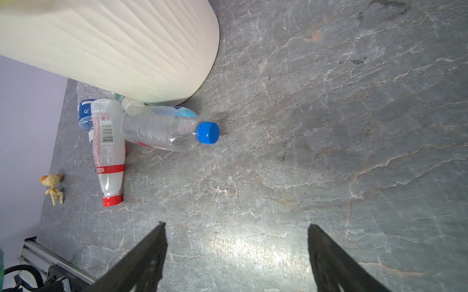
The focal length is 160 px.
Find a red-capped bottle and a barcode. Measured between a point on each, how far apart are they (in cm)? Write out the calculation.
Red-capped bottle: pixel (108, 151), depth ~ 32.7 cm
Barcode: pixel (107, 131), depth ~ 33.1 cm
Difference across the image ~ 3.8 cm
Depth difference = 33.1 - 32.7 = 0.4 cm
Total distance = sqrt(difference across the image**2 + depth difference**2) = sqrt(3.8**2 + 0.4**2) = 3.8 cm
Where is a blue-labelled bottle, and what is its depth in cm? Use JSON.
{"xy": [85, 111], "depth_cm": 35.9}
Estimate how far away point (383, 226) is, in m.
0.167
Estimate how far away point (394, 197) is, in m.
0.167
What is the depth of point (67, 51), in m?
0.166
